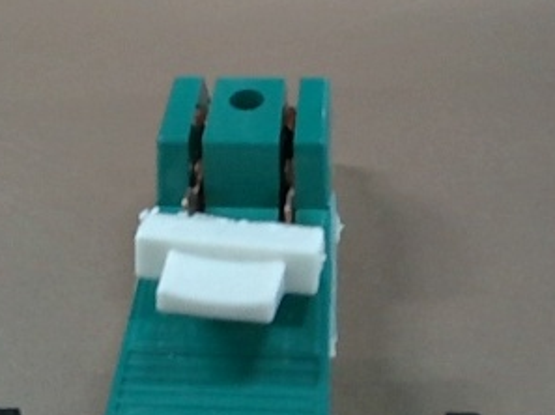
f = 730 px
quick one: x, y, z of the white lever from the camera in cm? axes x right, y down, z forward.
(-0.9, 1.7, 14.2)
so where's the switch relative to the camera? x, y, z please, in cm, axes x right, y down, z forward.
(-1.0, 3.8, 14.4)
